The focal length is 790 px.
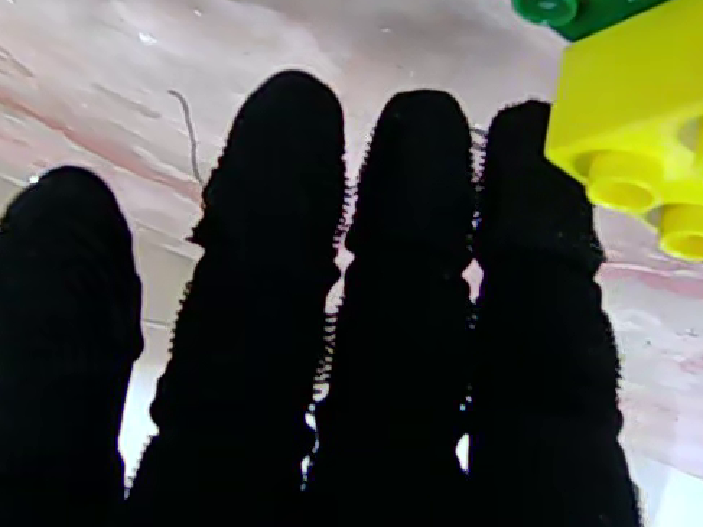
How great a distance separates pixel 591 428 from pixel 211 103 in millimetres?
171

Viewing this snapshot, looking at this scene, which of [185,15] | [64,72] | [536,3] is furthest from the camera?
[64,72]

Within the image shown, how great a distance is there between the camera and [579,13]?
10.5cm

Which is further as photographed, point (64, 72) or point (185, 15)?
point (64, 72)

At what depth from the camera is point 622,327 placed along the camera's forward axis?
34.7 centimetres

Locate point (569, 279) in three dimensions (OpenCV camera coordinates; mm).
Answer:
(33, 2, 120)

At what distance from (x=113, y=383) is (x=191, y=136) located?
0.575ft

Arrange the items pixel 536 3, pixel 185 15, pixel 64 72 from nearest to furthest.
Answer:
pixel 536 3 → pixel 185 15 → pixel 64 72

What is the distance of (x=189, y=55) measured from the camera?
0.715 ft

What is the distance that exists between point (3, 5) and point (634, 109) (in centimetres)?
19.5

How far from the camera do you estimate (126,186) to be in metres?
0.379

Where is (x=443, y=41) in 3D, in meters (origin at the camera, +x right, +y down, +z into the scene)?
(0.020, -0.050, 0.171)

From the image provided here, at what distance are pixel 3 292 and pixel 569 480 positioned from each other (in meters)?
0.085

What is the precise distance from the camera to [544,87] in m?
0.178

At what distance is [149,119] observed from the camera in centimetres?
27.9

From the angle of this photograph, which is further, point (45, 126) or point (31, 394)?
point (45, 126)

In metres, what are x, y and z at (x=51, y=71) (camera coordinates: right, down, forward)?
(-0.102, -0.066, 0.264)

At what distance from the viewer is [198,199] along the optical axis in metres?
0.362

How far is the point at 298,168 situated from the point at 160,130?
0.181 meters

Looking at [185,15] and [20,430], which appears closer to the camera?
[20,430]

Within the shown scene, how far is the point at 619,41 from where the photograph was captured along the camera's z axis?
0.333ft

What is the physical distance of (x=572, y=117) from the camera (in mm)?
107

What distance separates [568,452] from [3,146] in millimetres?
343
